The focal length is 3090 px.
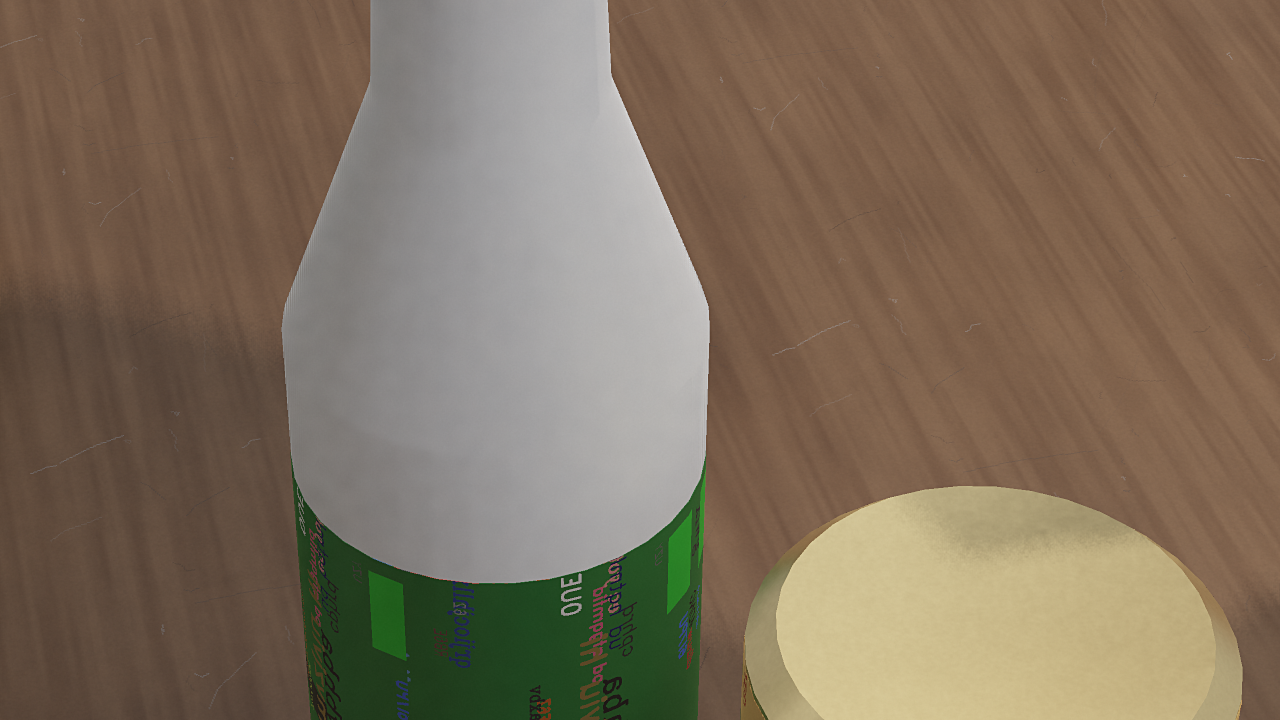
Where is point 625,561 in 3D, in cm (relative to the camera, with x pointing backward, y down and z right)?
(-43.1, 2.8, -0.2)

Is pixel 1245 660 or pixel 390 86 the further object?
pixel 1245 660

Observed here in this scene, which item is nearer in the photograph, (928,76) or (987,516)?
(987,516)

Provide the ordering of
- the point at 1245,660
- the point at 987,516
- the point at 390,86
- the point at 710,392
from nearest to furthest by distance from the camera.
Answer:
the point at 390,86 < the point at 987,516 < the point at 1245,660 < the point at 710,392

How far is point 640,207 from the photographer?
414 millimetres

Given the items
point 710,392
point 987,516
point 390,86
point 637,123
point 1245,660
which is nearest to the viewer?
point 390,86

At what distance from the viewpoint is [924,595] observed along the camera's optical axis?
1.358 feet

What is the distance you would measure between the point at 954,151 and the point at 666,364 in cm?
30.3

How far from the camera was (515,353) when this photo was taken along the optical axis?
0.406 m

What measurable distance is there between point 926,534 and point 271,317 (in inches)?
10.45

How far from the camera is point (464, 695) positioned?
17.27 inches

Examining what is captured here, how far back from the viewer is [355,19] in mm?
752

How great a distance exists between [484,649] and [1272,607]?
0.214 metres

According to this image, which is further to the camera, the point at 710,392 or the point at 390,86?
the point at 710,392

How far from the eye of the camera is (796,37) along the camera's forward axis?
2.454 ft

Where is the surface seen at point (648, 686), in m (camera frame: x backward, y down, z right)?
(-0.451, 0.048, 0.001)

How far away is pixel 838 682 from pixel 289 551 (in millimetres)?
221

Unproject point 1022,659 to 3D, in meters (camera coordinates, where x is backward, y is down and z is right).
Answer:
(-0.404, 0.039, 0.050)

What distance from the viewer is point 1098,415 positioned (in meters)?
0.637

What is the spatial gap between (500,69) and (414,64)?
11 millimetres

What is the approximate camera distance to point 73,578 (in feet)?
1.949

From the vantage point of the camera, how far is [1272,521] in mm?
611

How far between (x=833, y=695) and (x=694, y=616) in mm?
62
